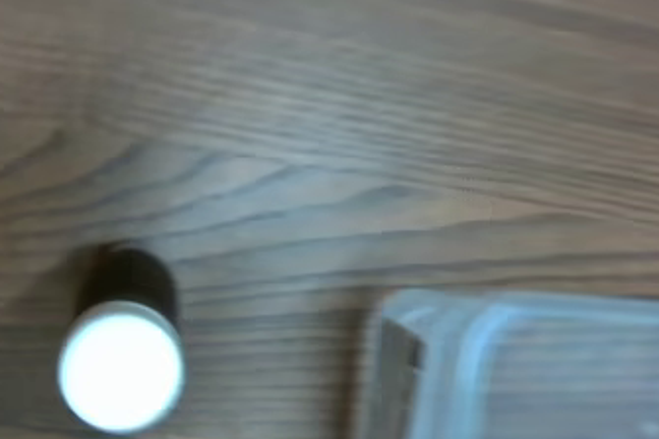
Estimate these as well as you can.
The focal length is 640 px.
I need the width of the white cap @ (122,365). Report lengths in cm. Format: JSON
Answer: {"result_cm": 2.9}
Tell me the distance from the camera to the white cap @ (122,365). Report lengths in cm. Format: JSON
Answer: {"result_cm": 15.3}
